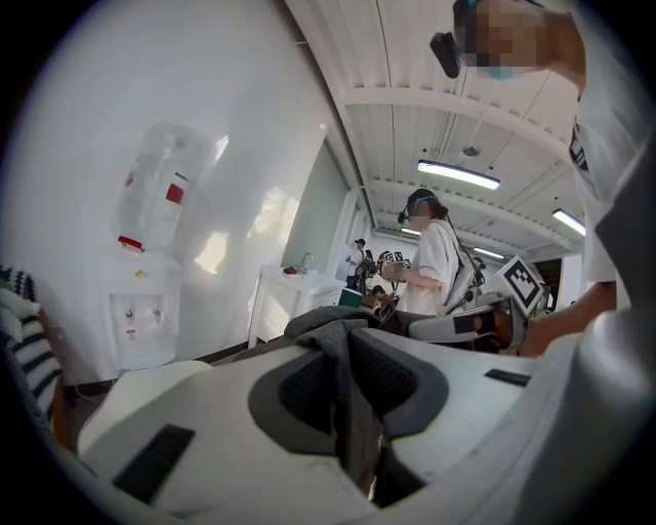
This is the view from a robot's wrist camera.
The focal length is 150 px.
The surface at 237,202 has a depth from the camera of 0.881 m.
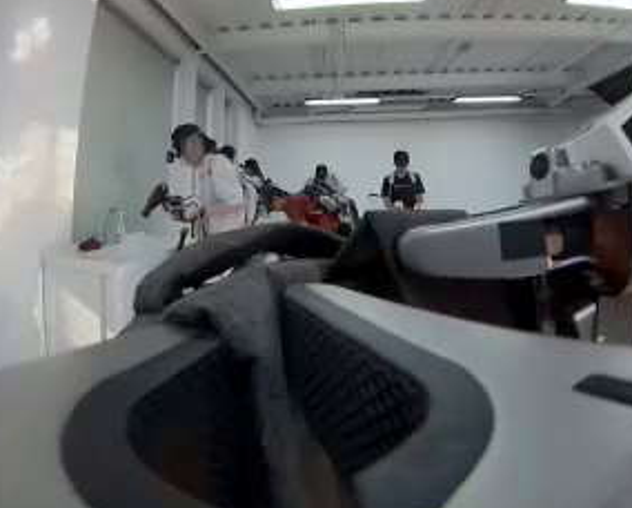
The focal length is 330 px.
The surface at 277,72 has a depth from the camera of 3.982 m.
